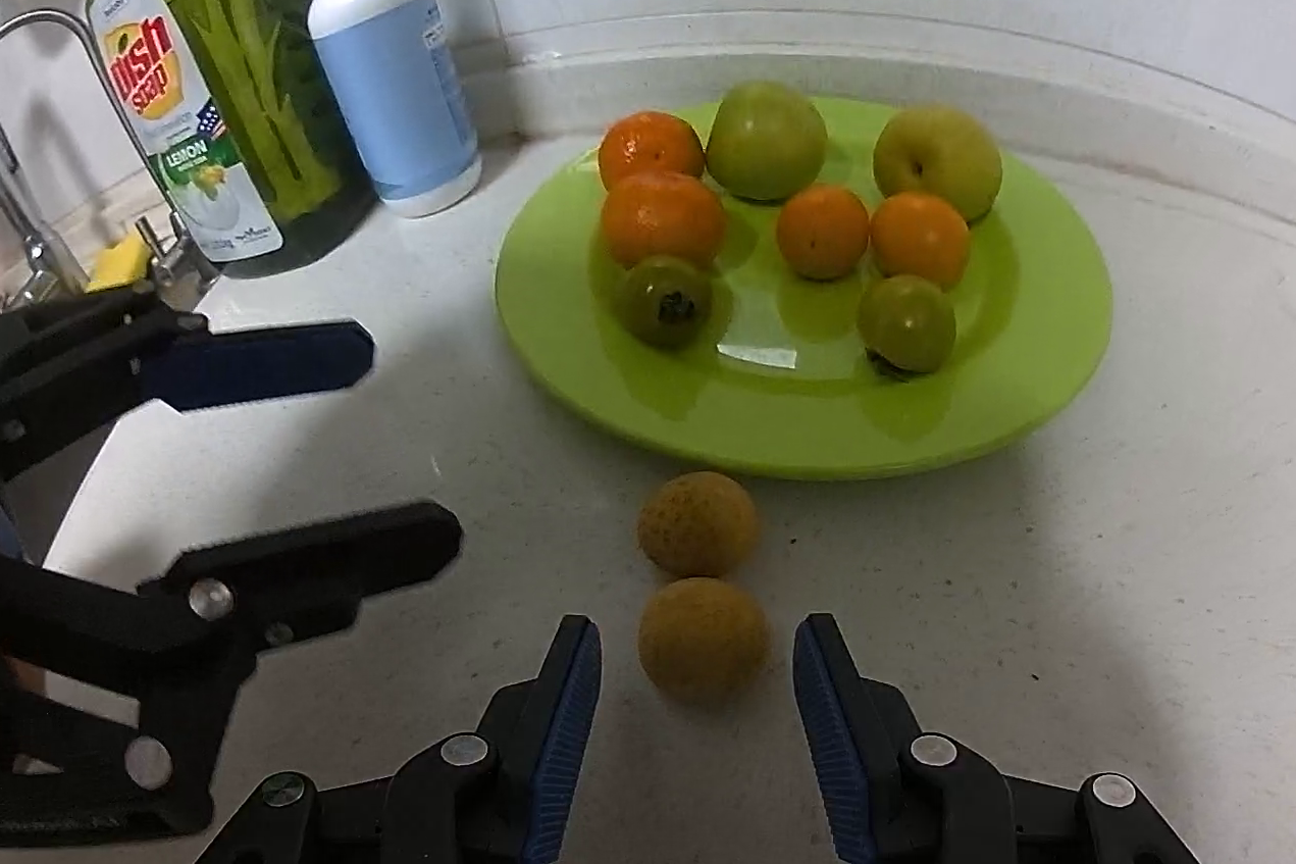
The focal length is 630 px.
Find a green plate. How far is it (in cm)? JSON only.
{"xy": [780, 393], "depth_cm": 17.5}
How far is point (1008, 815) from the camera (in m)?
0.063
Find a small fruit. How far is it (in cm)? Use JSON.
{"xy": [695, 526], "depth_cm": 14.0}
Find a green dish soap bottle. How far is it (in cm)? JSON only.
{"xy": [288, 171], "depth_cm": 23.6}
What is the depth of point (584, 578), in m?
0.159
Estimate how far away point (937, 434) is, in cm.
15.1
